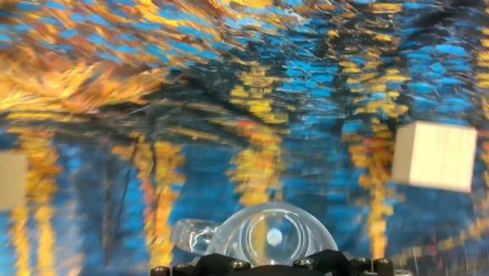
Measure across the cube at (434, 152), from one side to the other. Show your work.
True size ≈ 6.1 cm
Edges: (430, 187), (438, 124)
Size in the image = √((438 - 430)² + (187 - 124)²) = 64 px
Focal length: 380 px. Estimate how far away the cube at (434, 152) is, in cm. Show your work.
Depth = focal length · true size / size in the image = 380 · 6.1 / 64 = 36.2 cm
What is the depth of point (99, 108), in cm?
43.4
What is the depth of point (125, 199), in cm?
43.5
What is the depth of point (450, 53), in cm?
42.9
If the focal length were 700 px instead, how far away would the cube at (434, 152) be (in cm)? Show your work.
Depth = focal length · true size / size in the image = 700 · 6.1 / 64 = 66.7 cm
